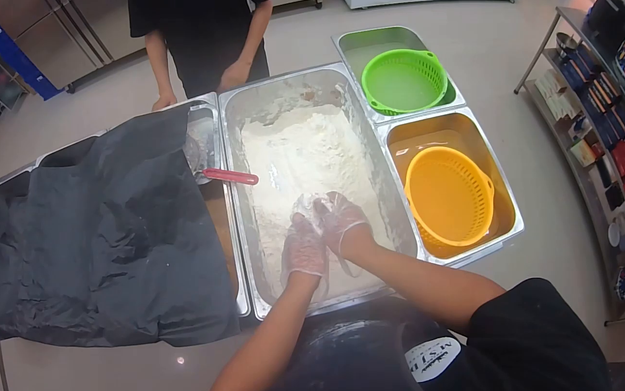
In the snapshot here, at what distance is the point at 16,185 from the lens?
0.645 m

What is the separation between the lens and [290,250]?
47.6cm

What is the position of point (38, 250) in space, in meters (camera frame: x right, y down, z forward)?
(-0.735, 0.176, 0.547)

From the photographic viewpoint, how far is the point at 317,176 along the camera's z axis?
0.742 metres

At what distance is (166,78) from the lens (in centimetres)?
83.8

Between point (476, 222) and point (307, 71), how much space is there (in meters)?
0.540

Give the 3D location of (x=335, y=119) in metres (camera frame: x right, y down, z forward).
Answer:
(0.063, -0.198, 0.766)

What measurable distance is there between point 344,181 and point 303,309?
34.7 centimetres

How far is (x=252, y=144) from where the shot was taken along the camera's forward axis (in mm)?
776

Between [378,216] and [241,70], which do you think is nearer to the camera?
[378,216]

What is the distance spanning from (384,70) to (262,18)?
0.461 meters

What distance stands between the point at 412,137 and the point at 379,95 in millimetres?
154

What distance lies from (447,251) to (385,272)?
0.842 feet

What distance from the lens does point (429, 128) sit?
2.582 feet

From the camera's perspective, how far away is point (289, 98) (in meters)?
0.746

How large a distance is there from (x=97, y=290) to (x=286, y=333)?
0.433 metres

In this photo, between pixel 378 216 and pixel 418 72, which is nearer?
pixel 378 216

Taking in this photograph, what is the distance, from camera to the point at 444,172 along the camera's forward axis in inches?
25.11

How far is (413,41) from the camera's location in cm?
74.9

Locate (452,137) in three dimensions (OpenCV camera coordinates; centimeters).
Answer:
(36.6, -14.0, 70.2)
